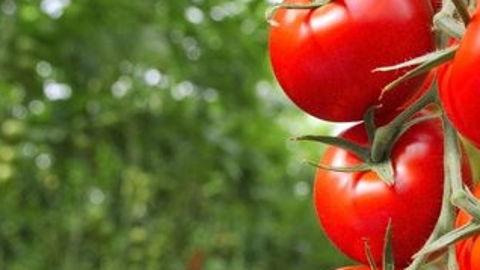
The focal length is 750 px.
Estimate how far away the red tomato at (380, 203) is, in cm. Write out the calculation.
Edges: (407, 129), (406, 264)
Physical size ≈ 6.9 cm
Apparent size = sqrt((407 - 406)^2 + (264 - 129)^2) = 135 px
Depth = focal length * physical size / apparent size = 750 * 6.9 / 135 = 38.3 cm
